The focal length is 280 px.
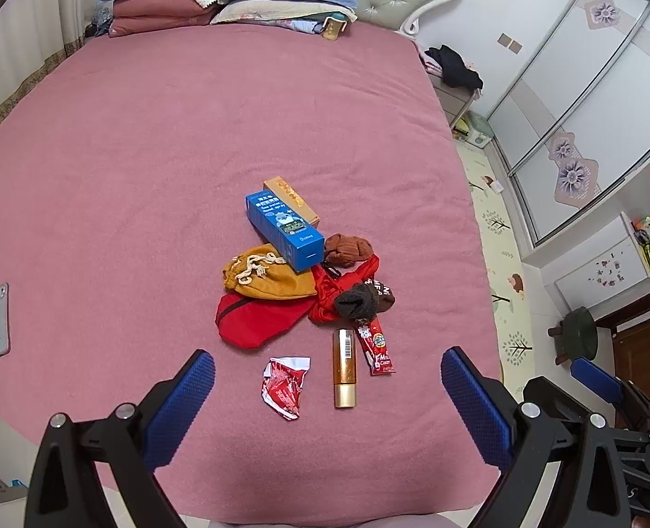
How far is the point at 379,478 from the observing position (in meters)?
0.332

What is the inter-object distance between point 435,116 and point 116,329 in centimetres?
107.4

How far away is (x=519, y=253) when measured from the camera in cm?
142.1

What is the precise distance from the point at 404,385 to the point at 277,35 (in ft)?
4.402

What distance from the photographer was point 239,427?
335 millimetres

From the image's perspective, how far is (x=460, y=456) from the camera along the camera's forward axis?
0.371m

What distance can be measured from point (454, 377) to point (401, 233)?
48.4 centimetres

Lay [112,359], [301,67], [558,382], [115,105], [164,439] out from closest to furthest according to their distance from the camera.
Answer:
[164,439] → [112,359] → [115,105] → [301,67] → [558,382]

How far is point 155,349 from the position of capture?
0.354 metres

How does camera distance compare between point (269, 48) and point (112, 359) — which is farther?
point (269, 48)

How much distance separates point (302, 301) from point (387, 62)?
3.782 feet

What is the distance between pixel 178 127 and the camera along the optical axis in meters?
0.554

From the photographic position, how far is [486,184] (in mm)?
1619

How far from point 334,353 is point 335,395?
64 mm

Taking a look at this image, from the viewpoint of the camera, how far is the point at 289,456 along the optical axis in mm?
330

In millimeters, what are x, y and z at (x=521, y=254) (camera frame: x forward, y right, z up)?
(1405, 1191, 68)

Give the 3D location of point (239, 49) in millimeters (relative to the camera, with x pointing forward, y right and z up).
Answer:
(796, -323, 809)

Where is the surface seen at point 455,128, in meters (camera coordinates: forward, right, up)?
(1.719, 0.941, 0.988)

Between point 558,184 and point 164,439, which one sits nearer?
point 164,439

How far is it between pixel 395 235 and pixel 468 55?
6.110 feet

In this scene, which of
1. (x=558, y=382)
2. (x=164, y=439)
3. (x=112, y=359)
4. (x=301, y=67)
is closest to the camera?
(x=164, y=439)

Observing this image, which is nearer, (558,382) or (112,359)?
(112,359)

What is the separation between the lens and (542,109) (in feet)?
4.033
